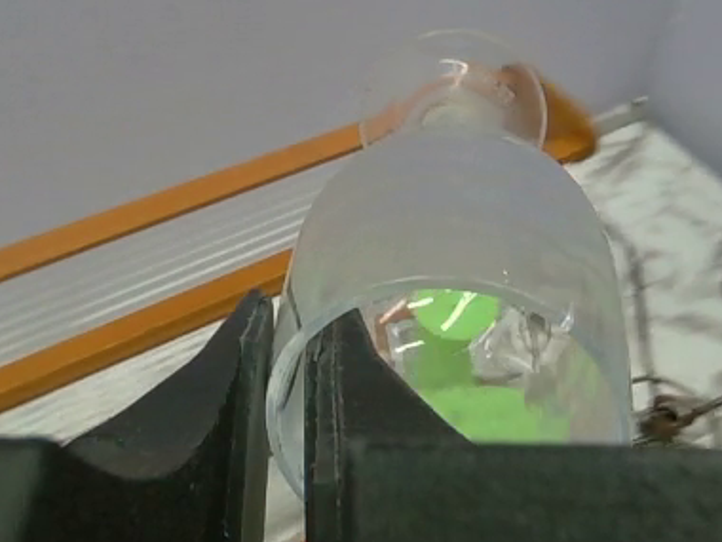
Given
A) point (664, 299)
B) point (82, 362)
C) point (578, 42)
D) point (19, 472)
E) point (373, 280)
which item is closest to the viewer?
point (19, 472)

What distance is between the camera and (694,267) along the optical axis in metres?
0.883

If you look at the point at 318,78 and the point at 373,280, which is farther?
the point at 318,78

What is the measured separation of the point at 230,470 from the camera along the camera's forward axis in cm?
6.5

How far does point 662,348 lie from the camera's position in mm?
808

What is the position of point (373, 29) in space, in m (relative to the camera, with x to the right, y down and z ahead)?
(0.012, -0.241, 0.728)

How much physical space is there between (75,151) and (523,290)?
23.76 inches

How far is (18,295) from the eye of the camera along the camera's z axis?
0.460 metres

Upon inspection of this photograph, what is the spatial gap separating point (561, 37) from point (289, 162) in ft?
1.681

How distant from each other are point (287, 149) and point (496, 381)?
1.303 ft

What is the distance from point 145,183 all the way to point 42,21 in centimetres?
20.2

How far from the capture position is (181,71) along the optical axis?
0.647m

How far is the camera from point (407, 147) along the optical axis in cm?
16.2

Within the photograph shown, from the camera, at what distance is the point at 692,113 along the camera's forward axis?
103.4cm

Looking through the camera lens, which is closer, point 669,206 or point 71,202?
point 71,202

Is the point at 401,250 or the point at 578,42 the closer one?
the point at 401,250

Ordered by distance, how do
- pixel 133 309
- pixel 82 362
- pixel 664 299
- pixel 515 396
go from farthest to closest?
1. pixel 664 299
2. pixel 133 309
3. pixel 82 362
4. pixel 515 396

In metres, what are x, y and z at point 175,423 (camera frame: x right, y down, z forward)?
(-0.021, 0.017, 0.083)

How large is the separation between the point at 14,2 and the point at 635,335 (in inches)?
26.65

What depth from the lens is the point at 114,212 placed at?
0.485m

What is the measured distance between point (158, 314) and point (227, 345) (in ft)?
1.136

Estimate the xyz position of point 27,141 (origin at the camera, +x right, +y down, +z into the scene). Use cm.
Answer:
(-28.4, -11.0, 61.6)

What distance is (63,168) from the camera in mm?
655
